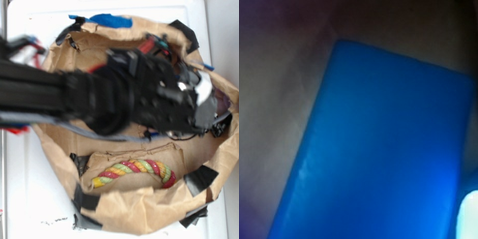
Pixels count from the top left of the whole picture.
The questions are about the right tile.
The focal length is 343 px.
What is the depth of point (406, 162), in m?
0.061
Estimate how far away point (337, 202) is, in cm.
6.0
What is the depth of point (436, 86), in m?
0.065
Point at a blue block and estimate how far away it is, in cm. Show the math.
Location: (363, 188)
Edges: (288, 179), (448, 225)
Size in pixels = √((448 − 288)² + (225 − 179)²) = 166 px
Real size ≈ 2.9 cm
Depth = focal length × real size ÷ size in pixels = 343 × 2.9 ÷ 166 = 6.0 cm
